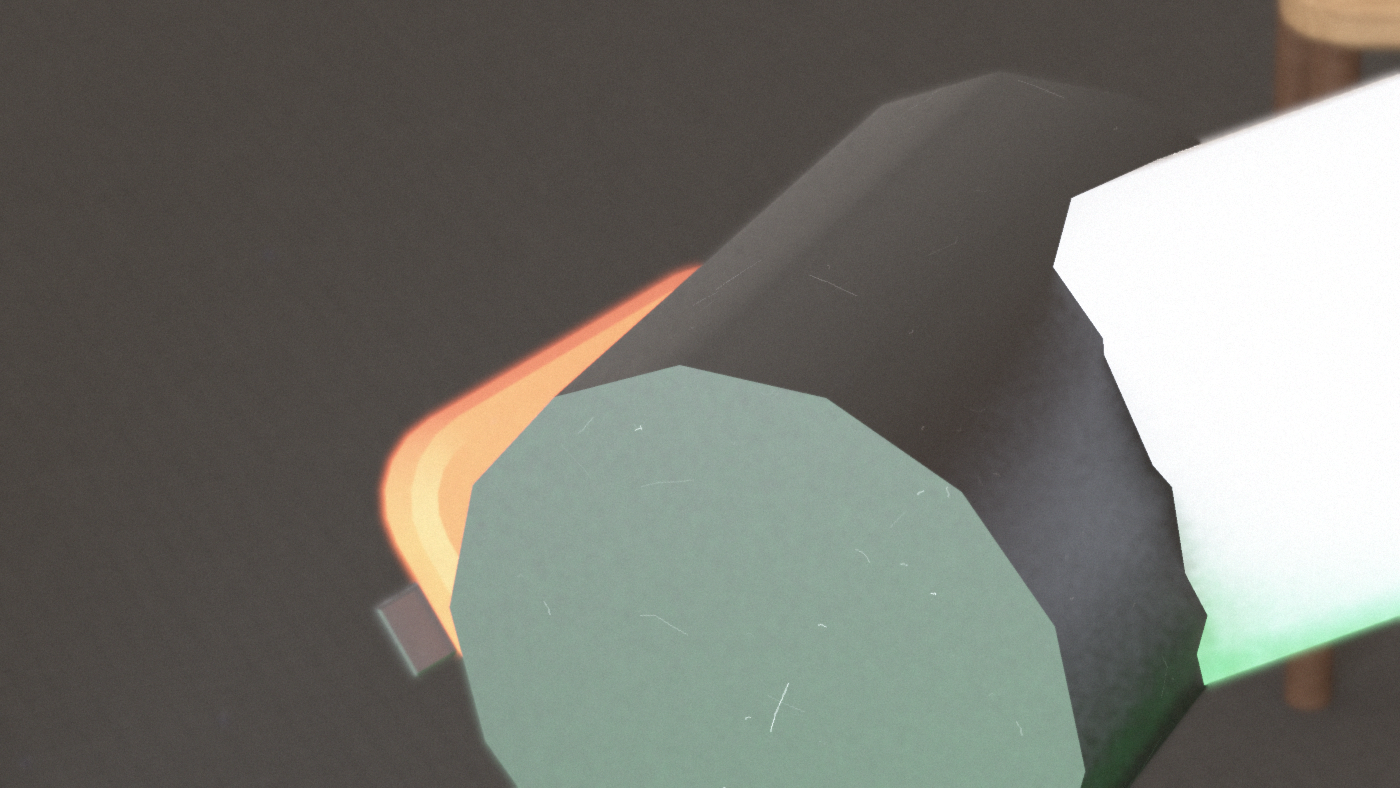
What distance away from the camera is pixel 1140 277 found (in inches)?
19.17

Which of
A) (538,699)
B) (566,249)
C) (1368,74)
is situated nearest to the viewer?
(538,699)

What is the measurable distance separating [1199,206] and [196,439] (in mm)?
2533

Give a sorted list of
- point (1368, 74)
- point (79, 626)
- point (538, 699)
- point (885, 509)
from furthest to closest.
point (1368, 74) > point (79, 626) > point (538, 699) > point (885, 509)

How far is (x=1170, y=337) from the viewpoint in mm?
482

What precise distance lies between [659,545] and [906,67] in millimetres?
3044

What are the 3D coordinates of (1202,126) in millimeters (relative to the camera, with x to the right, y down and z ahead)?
(383, -204, 3391)

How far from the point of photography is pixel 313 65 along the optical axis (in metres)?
3.538

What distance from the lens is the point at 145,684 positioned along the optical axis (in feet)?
8.917

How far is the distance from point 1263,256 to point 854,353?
0.050 meters

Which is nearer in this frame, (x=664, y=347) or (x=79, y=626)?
(x=664, y=347)

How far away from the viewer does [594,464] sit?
475mm

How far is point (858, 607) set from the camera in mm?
467

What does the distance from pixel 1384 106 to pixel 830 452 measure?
82mm

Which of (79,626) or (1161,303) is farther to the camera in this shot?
(79,626)

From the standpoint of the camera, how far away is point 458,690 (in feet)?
8.864

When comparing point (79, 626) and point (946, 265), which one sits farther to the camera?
point (79, 626)

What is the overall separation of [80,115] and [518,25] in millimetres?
370

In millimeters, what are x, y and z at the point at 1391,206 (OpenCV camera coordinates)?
(75, -20, 485)

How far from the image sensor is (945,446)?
459 millimetres

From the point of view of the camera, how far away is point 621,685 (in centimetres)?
48.7

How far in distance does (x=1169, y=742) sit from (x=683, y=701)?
2170 mm

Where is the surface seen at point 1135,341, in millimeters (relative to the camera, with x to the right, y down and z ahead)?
(47, -6, 483)
